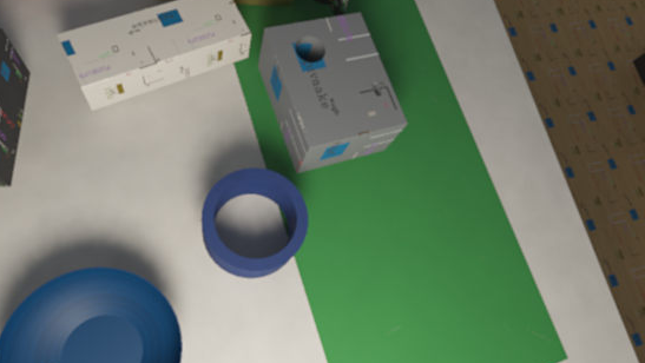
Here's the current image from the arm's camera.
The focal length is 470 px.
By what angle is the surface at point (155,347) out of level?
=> Around 33°.
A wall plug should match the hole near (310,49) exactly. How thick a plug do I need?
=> Around 3.1 cm.
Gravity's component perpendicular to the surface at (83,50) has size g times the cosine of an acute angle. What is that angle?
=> Around 0°.
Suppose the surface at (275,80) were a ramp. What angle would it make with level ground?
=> Around 90°.
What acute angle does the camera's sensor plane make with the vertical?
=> Around 66°.
